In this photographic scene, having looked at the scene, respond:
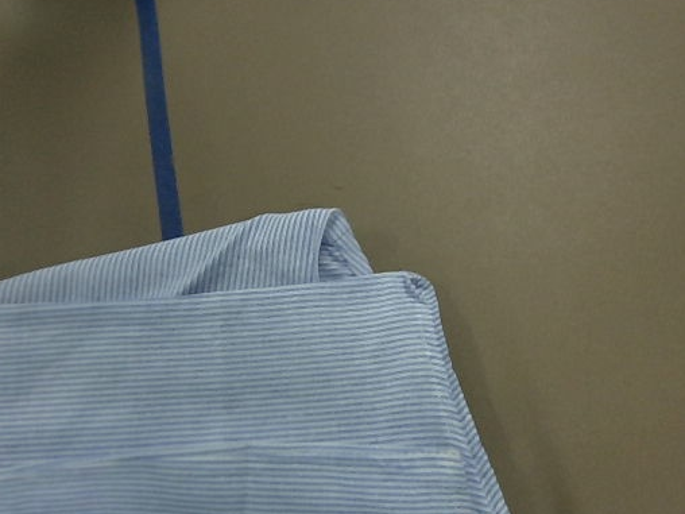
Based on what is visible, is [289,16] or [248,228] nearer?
[248,228]

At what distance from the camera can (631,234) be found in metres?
0.26

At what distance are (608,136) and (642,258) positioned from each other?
58 millimetres

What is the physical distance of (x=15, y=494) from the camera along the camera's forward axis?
25.7cm

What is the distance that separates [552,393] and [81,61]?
27.6cm

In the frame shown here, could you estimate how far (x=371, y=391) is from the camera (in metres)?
0.25

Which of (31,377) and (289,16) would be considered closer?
(31,377)

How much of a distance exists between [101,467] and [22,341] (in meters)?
0.07

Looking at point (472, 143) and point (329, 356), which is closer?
point (329, 356)

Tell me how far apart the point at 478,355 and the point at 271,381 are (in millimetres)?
85

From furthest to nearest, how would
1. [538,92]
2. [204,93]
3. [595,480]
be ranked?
[204,93], [538,92], [595,480]

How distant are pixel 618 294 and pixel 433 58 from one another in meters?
0.14

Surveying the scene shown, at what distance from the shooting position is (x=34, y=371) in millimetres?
269

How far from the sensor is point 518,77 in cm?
29.1

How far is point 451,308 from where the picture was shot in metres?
0.26

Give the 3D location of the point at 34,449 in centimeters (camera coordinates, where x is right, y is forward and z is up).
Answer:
(-12.5, 26.1, -7.9)

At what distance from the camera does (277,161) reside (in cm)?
29.2

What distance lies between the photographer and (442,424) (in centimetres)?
24.4

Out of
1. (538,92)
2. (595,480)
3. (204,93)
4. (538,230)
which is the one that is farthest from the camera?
(204,93)

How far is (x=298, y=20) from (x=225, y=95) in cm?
5.4

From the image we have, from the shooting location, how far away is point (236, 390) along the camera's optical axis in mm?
258

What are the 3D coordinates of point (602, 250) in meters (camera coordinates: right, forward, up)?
(0.111, 0.260, 0.003)

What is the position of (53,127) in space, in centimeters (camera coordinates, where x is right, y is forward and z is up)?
(-14.1, 31.3, 6.3)
